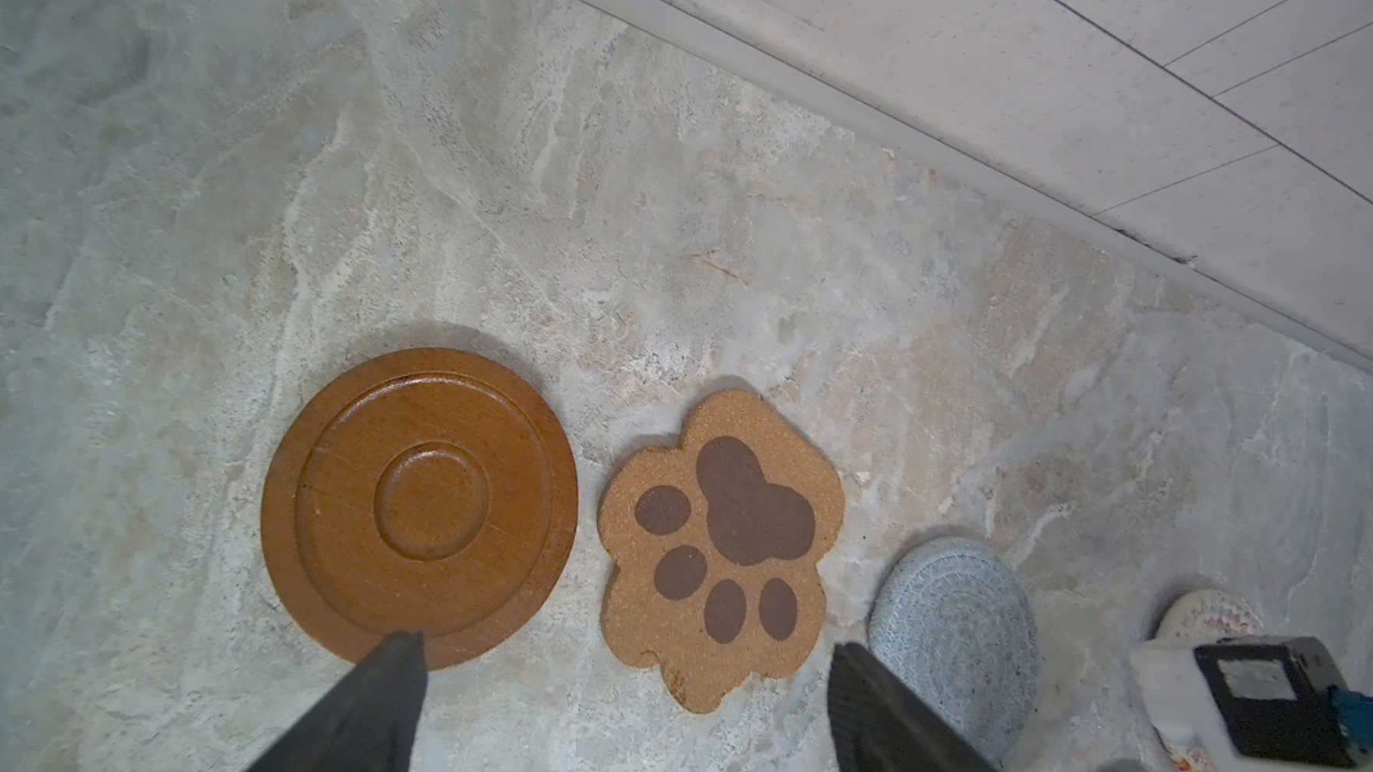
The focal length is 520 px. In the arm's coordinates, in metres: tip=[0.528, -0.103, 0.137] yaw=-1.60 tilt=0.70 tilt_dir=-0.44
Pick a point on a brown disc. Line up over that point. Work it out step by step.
Brown disc: pixel (421, 509)
Going straight down, the gripper lands at: (539, 537)
Error right in the image: about -0.043 m
Error up in the image: about 0.012 m
Image right, in the arm's axes = (cos(yaw), sin(yaw)) = (cos(-1.60), sin(-1.60)) = (-0.029, -1.000)
Image up, in the arm's axes = (-sin(yaw), cos(yaw)) = (1.000, -0.029)
Move = error right * image right + error up * image up = -0.043 * (-0.029, -1.000) + 0.012 * (1.000, -0.029) = (0.013, 0.043) m
Target = tip + move = (0.528, -0.103) + (0.013, 0.043) = (0.541, -0.060) m
Distance to move = sqrt(0.013^2 + 0.043^2) = 0.045 m
Lined up to begin with (within 0.02 m)? 0.045 >= 0.02, so no
